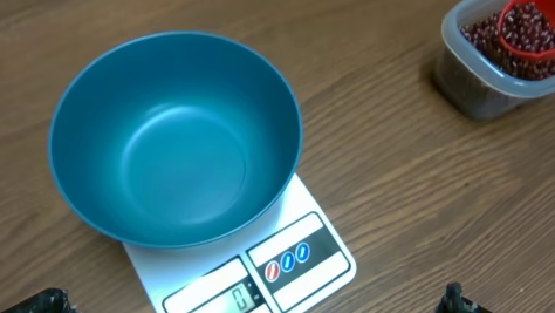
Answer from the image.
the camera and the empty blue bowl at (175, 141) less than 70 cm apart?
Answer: Yes
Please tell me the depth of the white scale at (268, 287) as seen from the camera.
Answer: About 28.7 cm
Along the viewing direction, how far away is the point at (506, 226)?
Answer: About 34.9 cm
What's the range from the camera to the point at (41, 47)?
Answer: About 40.6 cm
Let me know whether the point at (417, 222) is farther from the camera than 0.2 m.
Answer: Yes
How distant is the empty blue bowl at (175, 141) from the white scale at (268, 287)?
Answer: About 14.0 cm
